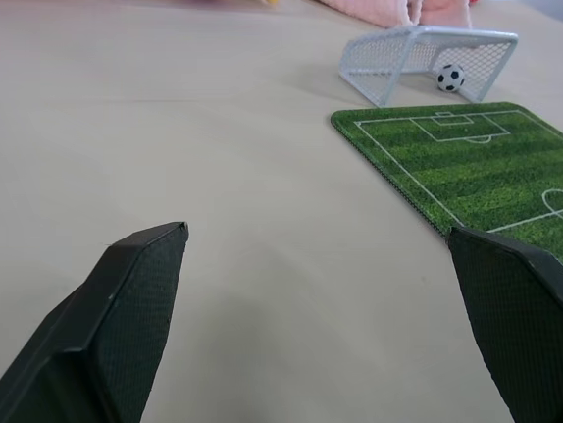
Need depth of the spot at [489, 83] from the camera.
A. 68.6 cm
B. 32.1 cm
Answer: B.
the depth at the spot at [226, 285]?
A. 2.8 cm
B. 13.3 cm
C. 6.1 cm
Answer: B.
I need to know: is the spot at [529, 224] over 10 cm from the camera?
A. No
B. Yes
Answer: B.
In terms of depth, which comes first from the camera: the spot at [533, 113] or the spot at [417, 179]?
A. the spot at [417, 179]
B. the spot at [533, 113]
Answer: A.
